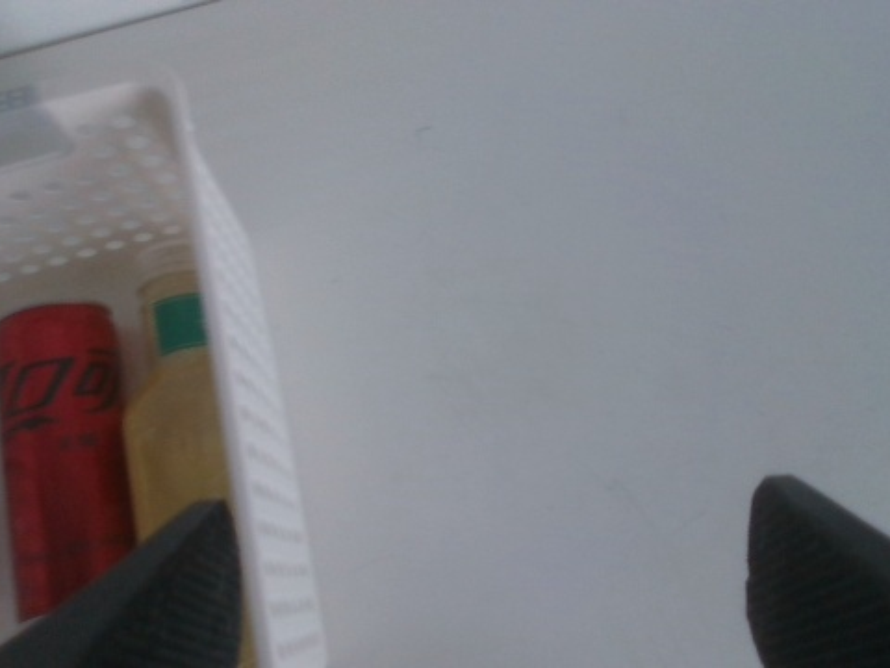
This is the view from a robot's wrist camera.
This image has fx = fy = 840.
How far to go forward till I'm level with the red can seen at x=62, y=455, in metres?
0.221 metres
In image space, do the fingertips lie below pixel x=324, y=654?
No
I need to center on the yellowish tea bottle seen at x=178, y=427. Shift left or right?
Left
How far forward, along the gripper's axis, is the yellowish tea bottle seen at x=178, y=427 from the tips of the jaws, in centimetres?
22.5 centimetres
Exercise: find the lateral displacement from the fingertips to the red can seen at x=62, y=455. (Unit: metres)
Left: 0.181 metres
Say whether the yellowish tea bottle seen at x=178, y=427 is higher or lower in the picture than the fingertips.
Higher
